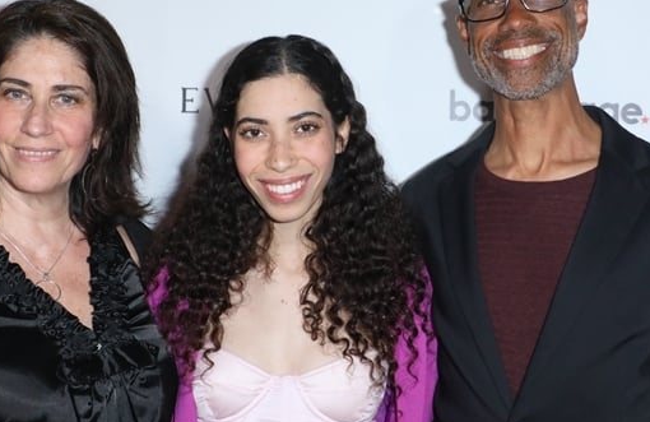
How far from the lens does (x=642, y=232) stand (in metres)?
2.07

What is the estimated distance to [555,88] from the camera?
7.54 feet

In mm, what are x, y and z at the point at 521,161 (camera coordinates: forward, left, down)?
(2311, -453, -115)

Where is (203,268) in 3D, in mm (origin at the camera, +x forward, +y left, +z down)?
(2322, 285, 134)

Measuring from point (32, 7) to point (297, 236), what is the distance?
80 centimetres

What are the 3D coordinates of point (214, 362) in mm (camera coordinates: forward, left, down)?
(2201, 244, 336)

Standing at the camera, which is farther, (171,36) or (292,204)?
(171,36)

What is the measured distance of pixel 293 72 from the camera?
2.22 meters

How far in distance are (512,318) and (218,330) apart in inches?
25.4

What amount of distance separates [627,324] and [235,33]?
4.68 ft

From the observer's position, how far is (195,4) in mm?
2890

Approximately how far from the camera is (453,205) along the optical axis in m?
2.31

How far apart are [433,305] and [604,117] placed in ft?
1.90

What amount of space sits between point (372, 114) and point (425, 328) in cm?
80

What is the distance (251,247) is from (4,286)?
2.02 feet

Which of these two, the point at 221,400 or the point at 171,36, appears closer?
the point at 221,400

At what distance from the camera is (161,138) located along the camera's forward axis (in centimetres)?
293

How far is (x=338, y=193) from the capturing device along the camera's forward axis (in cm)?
241

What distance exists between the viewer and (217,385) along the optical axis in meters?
2.18

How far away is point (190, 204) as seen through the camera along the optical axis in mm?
2456
